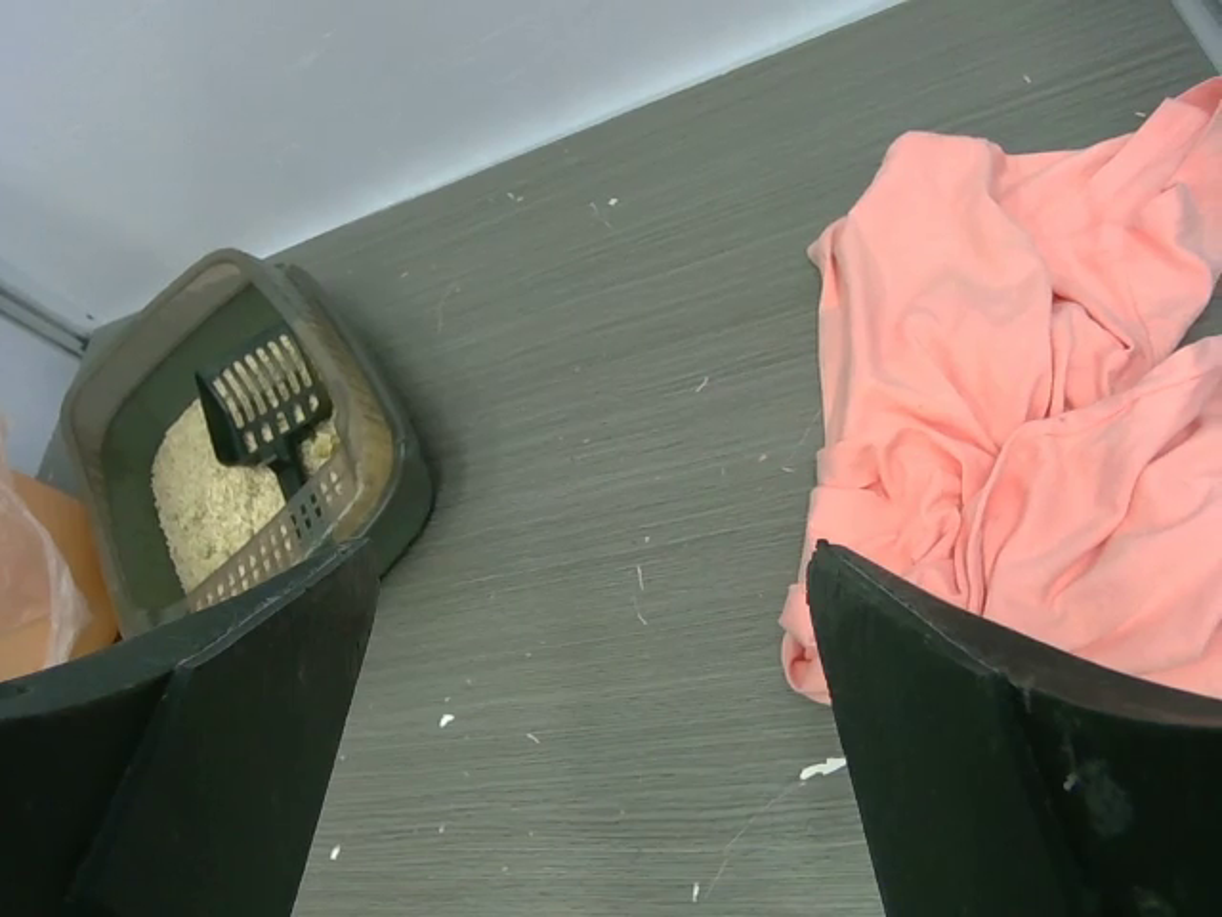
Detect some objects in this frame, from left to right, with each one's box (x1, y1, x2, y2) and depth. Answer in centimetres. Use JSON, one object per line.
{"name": "gray litter box", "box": [61, 250, 433, 638], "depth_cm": 67.4}
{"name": "black litter scoop", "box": [197, 325, 332, 501], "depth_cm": 63.9}
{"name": "pink cloth", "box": [800, 78, 1222, 697], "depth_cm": 35.2}

